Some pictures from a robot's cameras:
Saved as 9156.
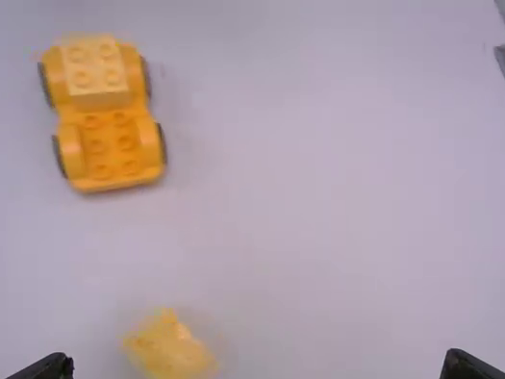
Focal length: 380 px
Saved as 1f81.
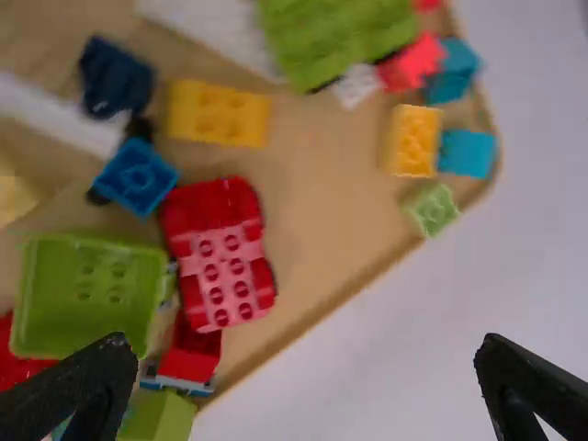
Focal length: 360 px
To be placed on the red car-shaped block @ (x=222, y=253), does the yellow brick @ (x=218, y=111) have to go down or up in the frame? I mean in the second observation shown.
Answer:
Down
